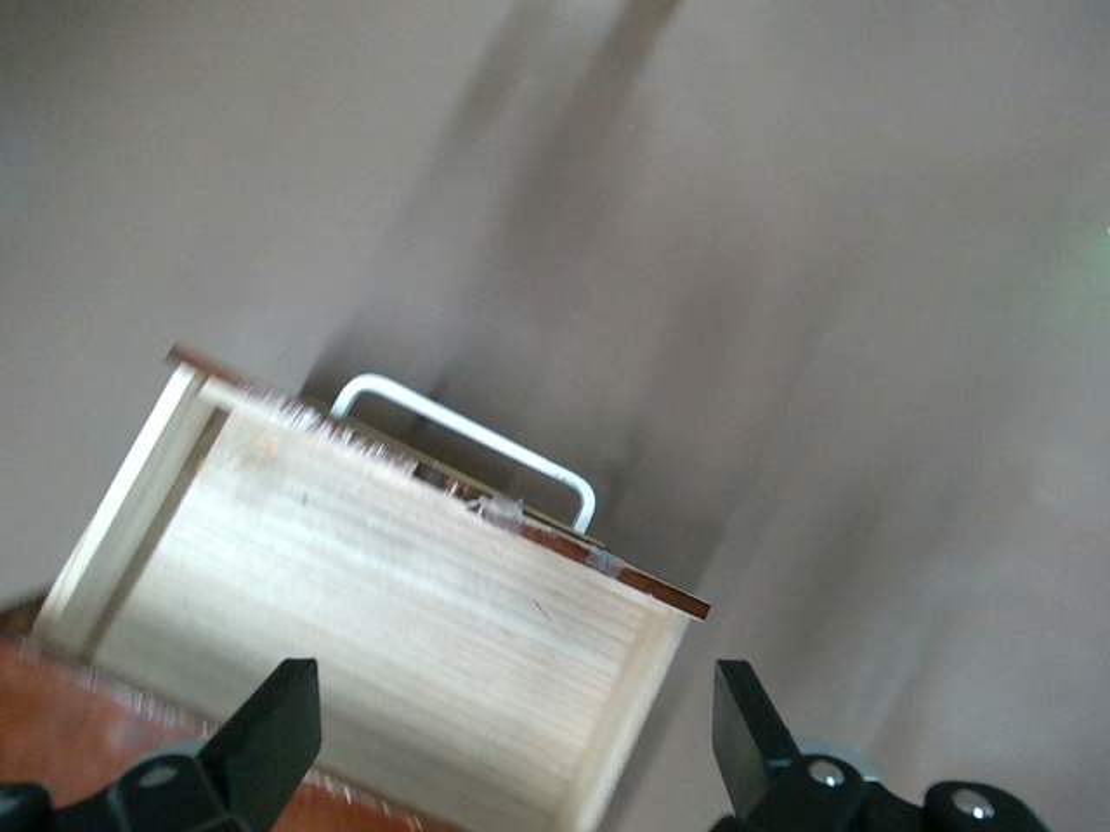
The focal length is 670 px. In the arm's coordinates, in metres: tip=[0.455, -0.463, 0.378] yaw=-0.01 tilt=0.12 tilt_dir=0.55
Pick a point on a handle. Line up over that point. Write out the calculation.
Handle: pixel (580, 484)
Where the gripper would land: (505, 526)
Error right in the image ~ 0.064 m
Error up in the image ~ 0.003 m
Image right, in the arm's axes = (cos(yaw), sin(yaw)) = (cos(-0.01), sin(-0.01)) = (1.000, -0.010)
Image up, in the arm's axes = (-sin(yaw), cos(yaw)) = (0.010, 1.000)
Move = error right * image right + error up * image up = 0.064 * (1.000, -0.010) + 0.003 * (0.010, 1.000) = (0.064, 0.002) m
Goal = tip + move = (0.455, -0.463) + (0.064, 0.002) = (0.519, -0.461) m
Distance to move = sqrt(0.064**2 + 0.002**2) = 0.064 m
Lined up before moving (within 0.02 m)? 0.064 >= 0.02, so no
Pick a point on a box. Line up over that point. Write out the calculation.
Box: pixel (495, 654)
Where the gripper would land: (505, 526)
Error right in the image ~ -0.007 m
Error up in the image ~ -0.093 m
Image right, in the arm's axes = (cos(yaw), sin(yaw)) = (cos(-0.01), sin(-0.01)) = (1.000, -0.010)
Image up, in the arm's axes = (-sin(yaw), cos(yaw)) = (0.010, 1.000)
Move = error right * image right + error up * image up = -0.007 * (1.000, -0.010) + (-0.093) * (0.010, 1.000) = (-0.008, -0.093) m
Goal = tip + move = (0.455, -0.463) + (-0.008, -0.093) = (0.447, -0.556) m
Distance to move = sqrt((-0.008)**2 + (-0.093)**2) = 0.093 m
Lined up before moving (within 0.02 m)? 0.093 >= 0.02, so no
